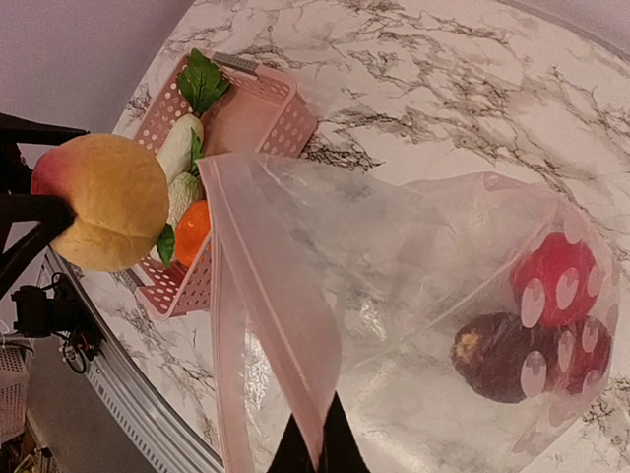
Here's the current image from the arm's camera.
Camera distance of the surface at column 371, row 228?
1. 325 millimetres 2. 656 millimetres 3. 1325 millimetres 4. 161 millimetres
1
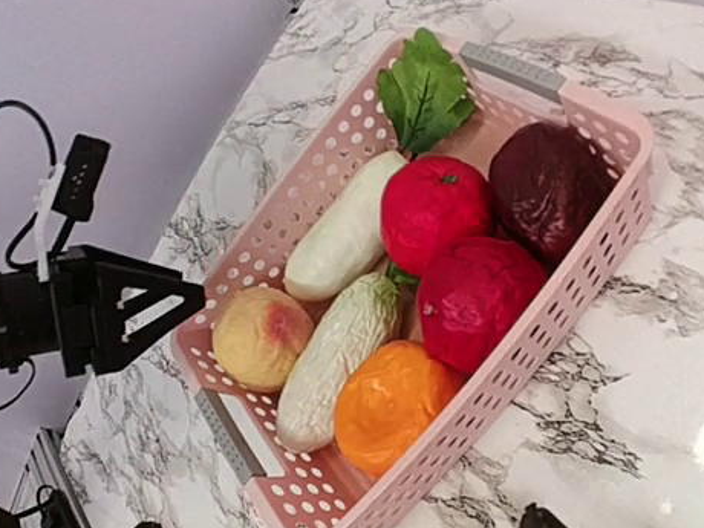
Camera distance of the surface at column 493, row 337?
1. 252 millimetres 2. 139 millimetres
1
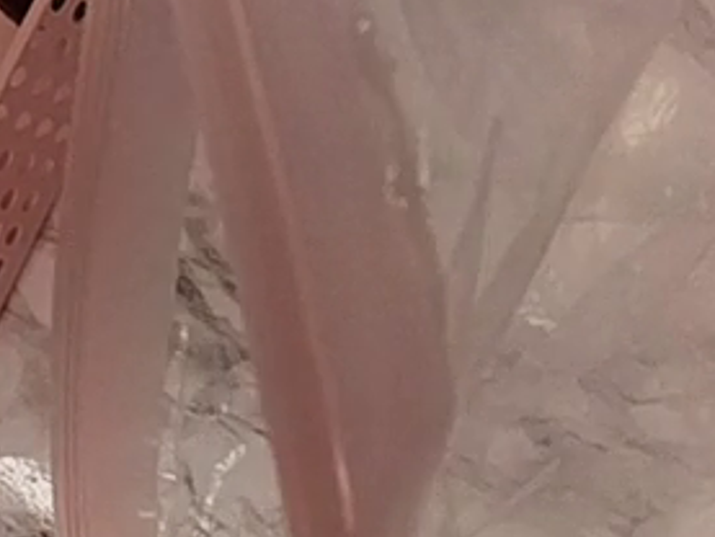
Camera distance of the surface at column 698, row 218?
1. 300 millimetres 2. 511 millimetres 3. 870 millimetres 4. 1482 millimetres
1
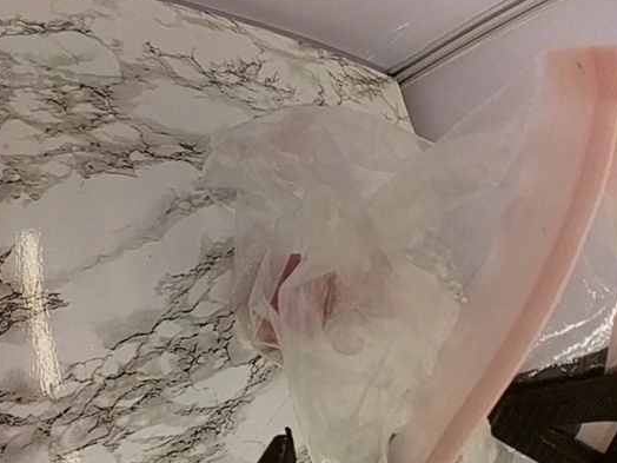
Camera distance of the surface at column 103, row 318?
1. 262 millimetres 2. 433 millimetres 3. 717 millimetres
1
